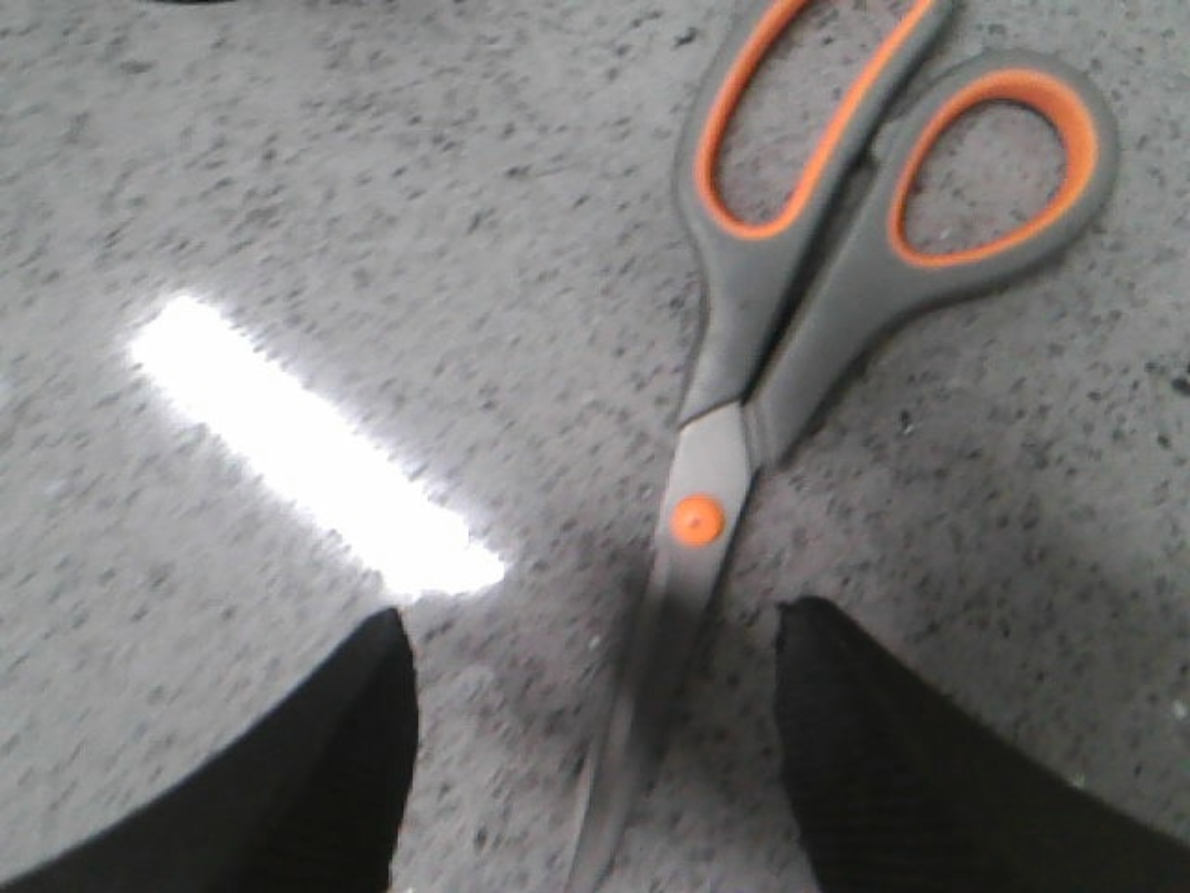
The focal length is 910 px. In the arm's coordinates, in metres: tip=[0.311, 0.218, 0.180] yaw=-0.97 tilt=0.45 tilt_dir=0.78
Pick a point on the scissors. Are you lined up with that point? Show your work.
Scissors: at (783, 335)
Where the gripper would land: (633, 613)
Error right in the image: about 0.032 m
Error up in the image: about 0.053 m
Image right, in the arm's axes = (cos(yaw), sin(yaw)) = (cos(-0.97), sin(-0.97)) = (0.565, -0.825)
Image up, in the arm's axes = (-sin(yaw), cos(yaw)) = (0.825, 0.565)
Move = error right * image right + error up * image up = 0.032 * (0.565, -0.825) + 0.053 * (0.825, 0.565) = (0.062, 0.004) m
New position = tip + move = (0.311, 0.218) + (0.062, 0.004) = (0.373, 0.222) m
Distance to move = sqrt(0.062^2 + 0.004^2) = 0.062 m
Lined up (within 0.02 m)? 0.062 >= 0.02, so no
